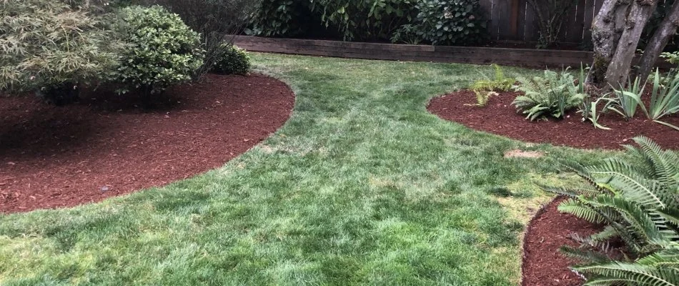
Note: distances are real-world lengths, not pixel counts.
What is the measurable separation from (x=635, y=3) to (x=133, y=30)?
213 inches

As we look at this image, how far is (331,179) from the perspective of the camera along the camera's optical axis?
3.96 meters

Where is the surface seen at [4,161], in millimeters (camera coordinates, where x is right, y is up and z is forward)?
(-2908, -164, 4164)

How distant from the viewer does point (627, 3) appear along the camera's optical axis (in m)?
5.14

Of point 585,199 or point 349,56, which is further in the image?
point 349,56

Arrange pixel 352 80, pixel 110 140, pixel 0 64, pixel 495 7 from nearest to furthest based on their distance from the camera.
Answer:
pixel 0 64, pixel 110 140, pixel 352 80, pixel 495 7

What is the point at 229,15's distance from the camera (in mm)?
6836

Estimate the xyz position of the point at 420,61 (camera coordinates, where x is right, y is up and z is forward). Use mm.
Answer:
(1616, 1631, 9555)

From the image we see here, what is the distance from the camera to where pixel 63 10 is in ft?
13.9

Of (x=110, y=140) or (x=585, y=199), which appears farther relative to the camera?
(x=110, y=140)

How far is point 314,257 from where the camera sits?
2.80 meters

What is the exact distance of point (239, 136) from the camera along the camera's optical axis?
16.6 ft

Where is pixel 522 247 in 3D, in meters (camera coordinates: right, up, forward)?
(1.09, -0.62, 2.86)

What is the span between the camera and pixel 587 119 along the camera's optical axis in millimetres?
5059

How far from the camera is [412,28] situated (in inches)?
391

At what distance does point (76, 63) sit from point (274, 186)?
1929 mm

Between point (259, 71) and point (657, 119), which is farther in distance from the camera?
point (259, 71)

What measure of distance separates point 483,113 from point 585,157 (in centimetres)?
163

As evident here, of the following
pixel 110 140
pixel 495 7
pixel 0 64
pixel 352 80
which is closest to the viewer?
pixel 0 64

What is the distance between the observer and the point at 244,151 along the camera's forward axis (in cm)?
470

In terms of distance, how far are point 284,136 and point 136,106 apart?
1989 millimetres

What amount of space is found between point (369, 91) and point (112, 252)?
15.6ft

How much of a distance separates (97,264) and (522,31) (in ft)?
29.6
